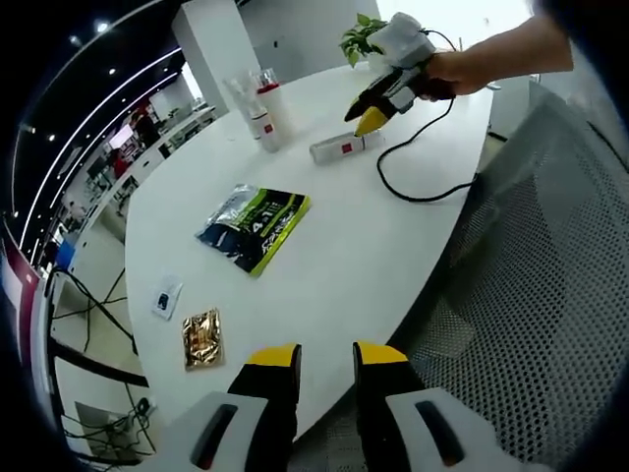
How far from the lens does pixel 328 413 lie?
12.4 cm

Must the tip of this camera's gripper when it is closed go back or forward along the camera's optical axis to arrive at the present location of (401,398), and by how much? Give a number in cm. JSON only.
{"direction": "back", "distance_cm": 6.8}

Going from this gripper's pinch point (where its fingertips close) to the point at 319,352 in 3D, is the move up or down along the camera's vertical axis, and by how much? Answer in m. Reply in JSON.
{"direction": "down", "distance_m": 0.034}

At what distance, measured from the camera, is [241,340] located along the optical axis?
0.572 feet

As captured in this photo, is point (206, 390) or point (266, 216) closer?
point (206, 390)

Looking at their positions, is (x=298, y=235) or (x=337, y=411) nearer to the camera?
(x=337, y=411)

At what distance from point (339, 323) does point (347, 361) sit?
0.110ft

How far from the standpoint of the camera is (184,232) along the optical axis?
299 mm

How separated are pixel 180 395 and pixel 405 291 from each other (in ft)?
0.871

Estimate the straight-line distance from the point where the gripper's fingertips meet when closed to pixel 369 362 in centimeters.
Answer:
4.5

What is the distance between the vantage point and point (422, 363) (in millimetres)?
133

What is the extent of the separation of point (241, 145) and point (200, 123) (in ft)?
12.377

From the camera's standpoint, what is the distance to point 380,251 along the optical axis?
7.66 inches

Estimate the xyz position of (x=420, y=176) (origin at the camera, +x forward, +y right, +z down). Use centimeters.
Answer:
(24.0, 12.6, -9.5)

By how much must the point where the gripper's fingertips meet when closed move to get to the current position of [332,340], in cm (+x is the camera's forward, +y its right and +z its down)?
(3.4, 1.0, 2.5)

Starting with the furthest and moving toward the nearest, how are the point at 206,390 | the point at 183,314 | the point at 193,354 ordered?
the point at 183,314
the point at 193,354
the point at 206,390

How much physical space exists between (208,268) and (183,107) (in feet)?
13.840

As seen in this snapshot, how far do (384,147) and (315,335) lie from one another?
0.290 m

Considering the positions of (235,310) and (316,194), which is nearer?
(235,310)

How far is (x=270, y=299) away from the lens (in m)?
0.193

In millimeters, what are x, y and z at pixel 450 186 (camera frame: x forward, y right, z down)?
(220, 160, -79)

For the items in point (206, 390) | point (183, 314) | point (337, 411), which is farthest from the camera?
point (183, 314)

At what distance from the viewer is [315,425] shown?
0.120m

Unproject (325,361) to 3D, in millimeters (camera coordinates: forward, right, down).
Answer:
(150, 1, 90)

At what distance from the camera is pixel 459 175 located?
22.7 centimetres

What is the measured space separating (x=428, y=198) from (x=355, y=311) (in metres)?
0.155

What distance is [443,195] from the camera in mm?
209
